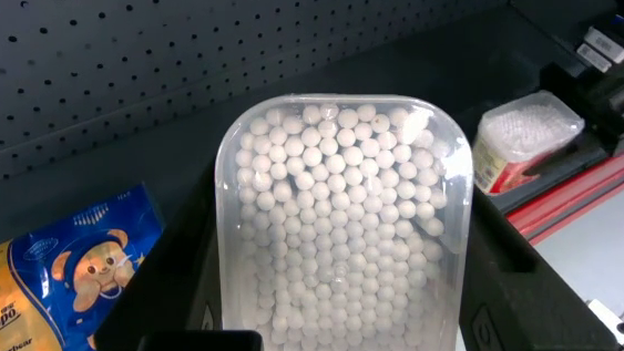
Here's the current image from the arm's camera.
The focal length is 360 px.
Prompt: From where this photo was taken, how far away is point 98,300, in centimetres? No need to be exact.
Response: roughly 28 centimetres

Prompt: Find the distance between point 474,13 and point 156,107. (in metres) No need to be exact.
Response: roughly 0.51 metres

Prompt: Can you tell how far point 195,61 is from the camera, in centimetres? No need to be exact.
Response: roughly 40 centimetres

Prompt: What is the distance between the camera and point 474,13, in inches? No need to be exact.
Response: roughly 23 inches

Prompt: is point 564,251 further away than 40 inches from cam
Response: no

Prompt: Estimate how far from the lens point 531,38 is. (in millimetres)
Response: roughly 560 millimetres

